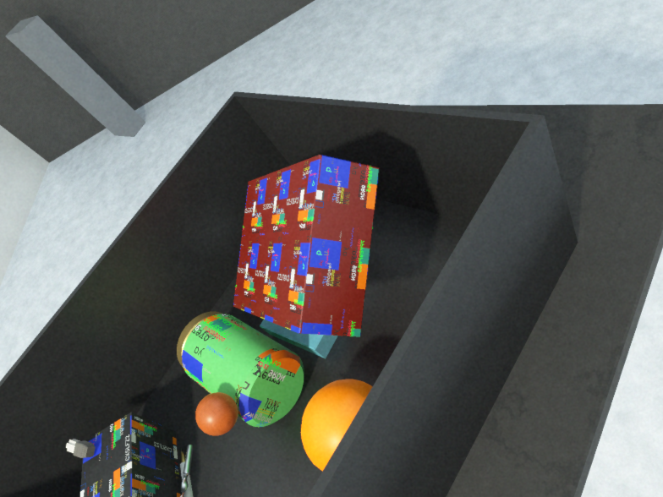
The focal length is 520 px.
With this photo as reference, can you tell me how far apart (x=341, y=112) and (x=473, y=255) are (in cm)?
24.0

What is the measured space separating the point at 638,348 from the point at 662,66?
3.120 ft

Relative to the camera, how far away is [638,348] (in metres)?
1.199

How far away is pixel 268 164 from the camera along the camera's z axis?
70.7cm

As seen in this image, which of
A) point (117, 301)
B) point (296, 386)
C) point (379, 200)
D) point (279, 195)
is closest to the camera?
point (279, 195)

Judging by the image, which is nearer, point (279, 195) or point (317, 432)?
point (317, 432)

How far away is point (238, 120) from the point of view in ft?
2.152

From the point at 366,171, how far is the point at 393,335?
7.62 inches

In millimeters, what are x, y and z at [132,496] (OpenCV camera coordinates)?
(-191, 238, 496)

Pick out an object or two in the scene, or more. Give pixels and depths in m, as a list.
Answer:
- ball (216, 413): 0.472 m
- box (308, 246): 0.407 m
- plug (80, 448): 0.545 m
- jar (241, 366): 0.504 m

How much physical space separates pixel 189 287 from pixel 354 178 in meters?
0.335

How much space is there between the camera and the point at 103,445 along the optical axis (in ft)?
1.814

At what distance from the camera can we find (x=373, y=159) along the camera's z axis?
57.6cm

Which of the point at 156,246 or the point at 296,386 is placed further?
the point at 156,246

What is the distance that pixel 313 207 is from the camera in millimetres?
407

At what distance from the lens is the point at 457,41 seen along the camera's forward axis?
86.22 inches

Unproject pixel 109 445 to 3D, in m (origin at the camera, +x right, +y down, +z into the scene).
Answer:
(-0.235, 0.208, 0.548)

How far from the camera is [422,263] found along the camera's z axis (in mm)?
571
